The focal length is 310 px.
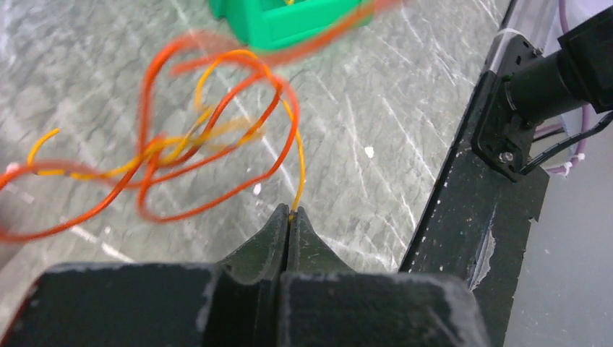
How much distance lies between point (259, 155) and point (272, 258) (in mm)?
157

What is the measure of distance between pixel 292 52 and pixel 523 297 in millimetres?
316

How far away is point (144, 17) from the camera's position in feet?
0.741

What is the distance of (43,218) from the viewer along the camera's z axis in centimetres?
17.6

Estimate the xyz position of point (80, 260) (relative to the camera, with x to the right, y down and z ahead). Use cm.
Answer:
(-13.0, 4.9, 17.8)

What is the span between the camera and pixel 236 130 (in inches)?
9.15

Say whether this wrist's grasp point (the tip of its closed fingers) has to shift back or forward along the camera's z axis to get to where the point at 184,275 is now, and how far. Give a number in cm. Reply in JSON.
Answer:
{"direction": "back", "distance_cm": 11.6}

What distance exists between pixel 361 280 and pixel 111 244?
198 millimetres

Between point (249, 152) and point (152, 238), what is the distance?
0.087 m

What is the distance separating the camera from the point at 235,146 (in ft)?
0.752

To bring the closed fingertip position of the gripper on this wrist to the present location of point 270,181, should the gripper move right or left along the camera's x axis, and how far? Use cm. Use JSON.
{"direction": "left", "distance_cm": 2.0}

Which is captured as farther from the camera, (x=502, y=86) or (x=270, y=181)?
(x=502, y=86)

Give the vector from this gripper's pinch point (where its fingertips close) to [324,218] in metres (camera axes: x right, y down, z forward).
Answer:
(0.021, 0.016, 0.094)

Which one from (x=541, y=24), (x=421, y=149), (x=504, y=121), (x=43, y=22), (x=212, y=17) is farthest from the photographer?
(x=541, y=24)

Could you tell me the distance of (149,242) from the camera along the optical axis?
19.4cm

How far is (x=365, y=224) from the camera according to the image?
25.5 centimetres

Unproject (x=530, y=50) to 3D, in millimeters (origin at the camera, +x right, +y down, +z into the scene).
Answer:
(289, -160, 396)

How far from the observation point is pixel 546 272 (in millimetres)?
319

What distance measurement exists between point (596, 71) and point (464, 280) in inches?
8.43

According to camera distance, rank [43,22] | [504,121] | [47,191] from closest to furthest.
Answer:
[47,191], [43,22], [504,121]

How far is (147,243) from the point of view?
7.61 inches

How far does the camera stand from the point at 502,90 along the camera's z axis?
1.134ft

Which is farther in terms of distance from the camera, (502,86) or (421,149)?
(502,86)

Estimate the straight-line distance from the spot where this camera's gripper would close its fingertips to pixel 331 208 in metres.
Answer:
0.102

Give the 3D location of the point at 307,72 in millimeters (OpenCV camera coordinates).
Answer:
(2, -89, 268)

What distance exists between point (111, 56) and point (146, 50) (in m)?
0.023

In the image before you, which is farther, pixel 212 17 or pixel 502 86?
pixel 502 86
